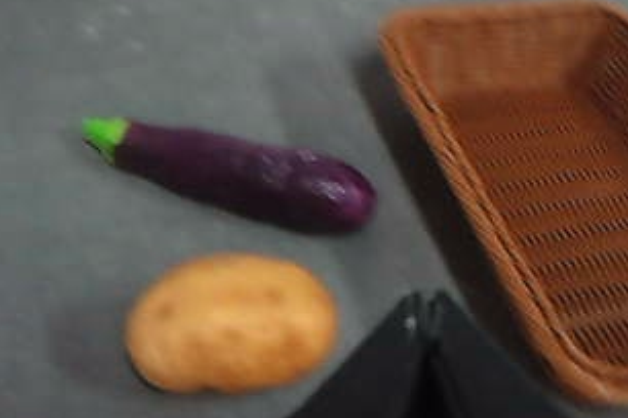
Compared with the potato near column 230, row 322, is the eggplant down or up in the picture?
Up
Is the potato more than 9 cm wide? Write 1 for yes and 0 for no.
0
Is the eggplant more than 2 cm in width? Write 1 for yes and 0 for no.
1
